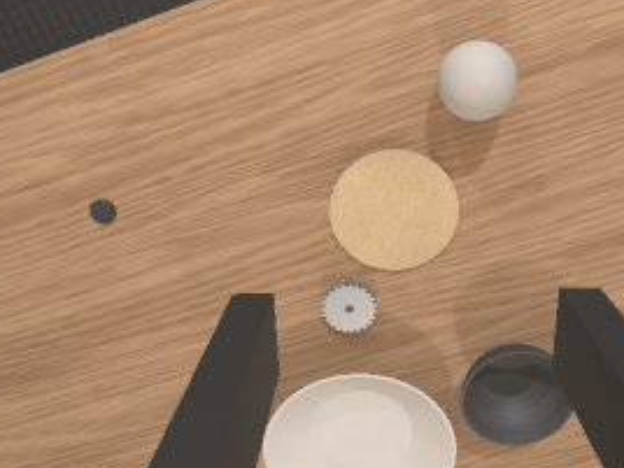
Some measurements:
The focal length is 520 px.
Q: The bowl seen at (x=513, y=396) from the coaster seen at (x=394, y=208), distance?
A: Close to 19.9 cm.
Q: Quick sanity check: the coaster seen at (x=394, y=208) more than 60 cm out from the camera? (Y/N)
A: N.
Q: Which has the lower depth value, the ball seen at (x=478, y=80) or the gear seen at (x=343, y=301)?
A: Closer: the ball
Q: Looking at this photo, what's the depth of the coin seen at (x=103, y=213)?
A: I'd estimate 41.2 cm.
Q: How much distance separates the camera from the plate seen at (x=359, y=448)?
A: About 48.1 cm from the camera.
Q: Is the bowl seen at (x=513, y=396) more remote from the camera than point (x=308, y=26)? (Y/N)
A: Y.
